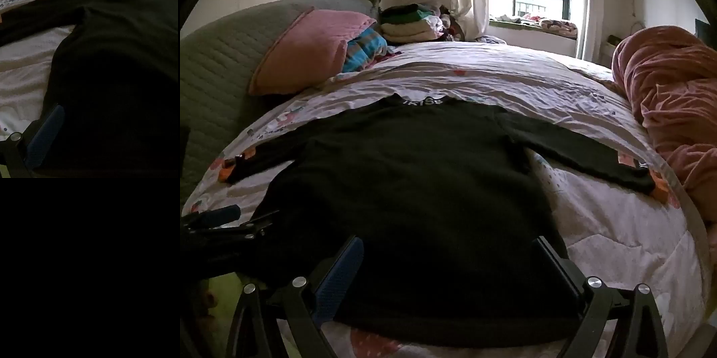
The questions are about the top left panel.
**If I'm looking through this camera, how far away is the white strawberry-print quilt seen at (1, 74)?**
22.8 centimetres

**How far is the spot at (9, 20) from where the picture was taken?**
31.3 centimetres

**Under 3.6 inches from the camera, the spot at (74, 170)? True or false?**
false

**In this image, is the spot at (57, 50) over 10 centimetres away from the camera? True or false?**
true

